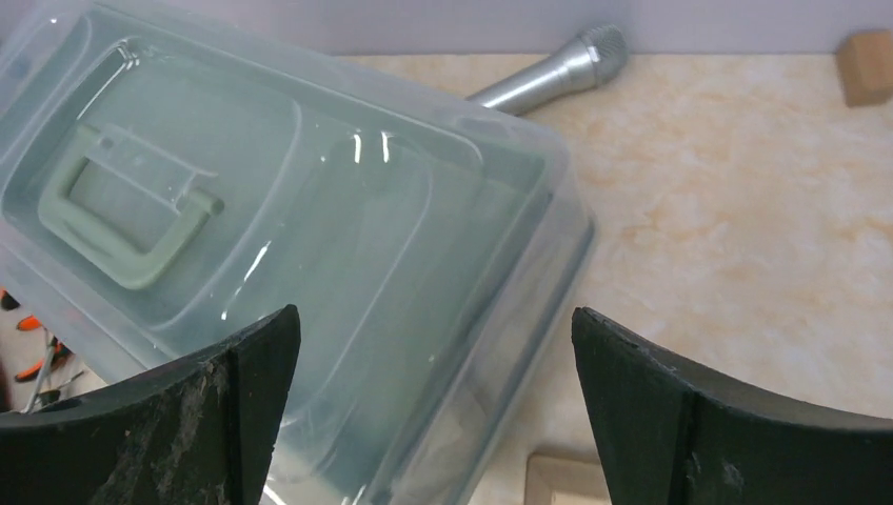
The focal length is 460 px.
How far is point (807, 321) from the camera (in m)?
0.318
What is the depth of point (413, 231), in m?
0.194
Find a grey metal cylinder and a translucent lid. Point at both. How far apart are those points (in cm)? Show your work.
Grey metal cylinder: at (587, 62), depth: about 38.8 cm
Translucent lid: at (243, 178), depth: about 22.8 cm
Offset in the image plane: about 25.6 cm
Depth offset = 38.8 - 22.8 = 16.0 cm
Distance = sqrt(offset in the image plane^2 + depth offset^2) = sqrt(25.6^2 + 16.0^2) = 30.2 cm
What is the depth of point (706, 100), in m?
0.388
